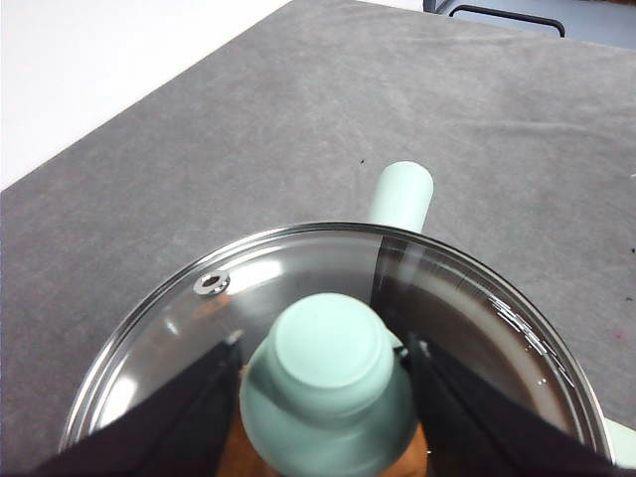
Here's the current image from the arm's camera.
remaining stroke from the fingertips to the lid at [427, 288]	0.047 m
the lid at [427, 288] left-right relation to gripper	right
